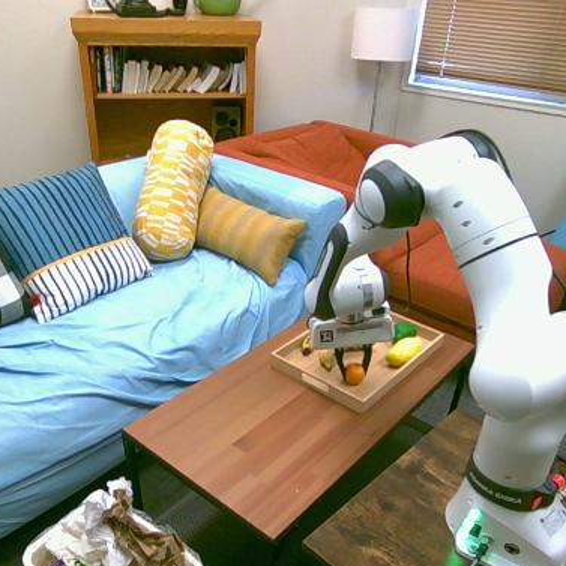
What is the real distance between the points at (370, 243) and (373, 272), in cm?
16.8
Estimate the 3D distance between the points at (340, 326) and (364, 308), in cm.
15.3
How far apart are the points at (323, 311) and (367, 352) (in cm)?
26.3
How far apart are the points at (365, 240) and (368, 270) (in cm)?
17.3
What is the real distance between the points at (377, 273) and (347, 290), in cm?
7.8
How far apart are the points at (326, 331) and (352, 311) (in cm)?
17.0
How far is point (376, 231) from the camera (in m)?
1.070
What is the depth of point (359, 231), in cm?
108.8
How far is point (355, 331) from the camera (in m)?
1.413
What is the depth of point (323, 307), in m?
1.231
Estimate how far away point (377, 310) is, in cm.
137.0
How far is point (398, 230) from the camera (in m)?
1.061
